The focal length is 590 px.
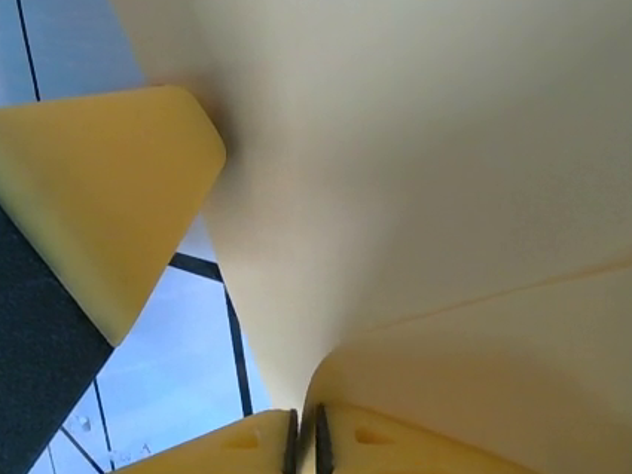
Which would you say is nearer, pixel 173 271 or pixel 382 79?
pixel 382 79

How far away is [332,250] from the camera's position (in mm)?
90

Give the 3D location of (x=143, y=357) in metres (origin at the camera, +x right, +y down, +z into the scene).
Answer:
(-0.048, 0.033, 0.162)

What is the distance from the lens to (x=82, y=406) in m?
0.225

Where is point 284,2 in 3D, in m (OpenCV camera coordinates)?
(-0.005, -0.034, 0.085)

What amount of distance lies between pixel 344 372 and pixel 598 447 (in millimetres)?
37

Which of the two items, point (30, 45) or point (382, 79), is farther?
point (30, 45)

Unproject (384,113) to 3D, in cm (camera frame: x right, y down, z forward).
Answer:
(0.9, -1.6, 7.6)

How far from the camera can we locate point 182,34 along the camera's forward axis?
0.354 feet

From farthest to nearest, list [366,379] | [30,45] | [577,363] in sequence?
[30,45] → [366,379] → [577,363]

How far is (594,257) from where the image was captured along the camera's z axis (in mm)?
60

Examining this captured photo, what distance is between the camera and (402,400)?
0.083m

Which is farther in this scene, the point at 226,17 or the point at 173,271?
the point at 173,271

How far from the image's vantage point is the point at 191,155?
9.2 cm

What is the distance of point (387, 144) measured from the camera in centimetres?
7.7

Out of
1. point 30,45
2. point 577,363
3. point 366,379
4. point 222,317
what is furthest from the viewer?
point 30,45

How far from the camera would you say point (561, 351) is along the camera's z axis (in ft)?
0.211

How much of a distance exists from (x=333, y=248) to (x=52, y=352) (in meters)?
0.042

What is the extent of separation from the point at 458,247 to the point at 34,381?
5.5cm

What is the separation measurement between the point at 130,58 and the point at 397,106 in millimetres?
76

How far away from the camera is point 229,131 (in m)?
0.104

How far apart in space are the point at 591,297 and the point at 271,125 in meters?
0.054
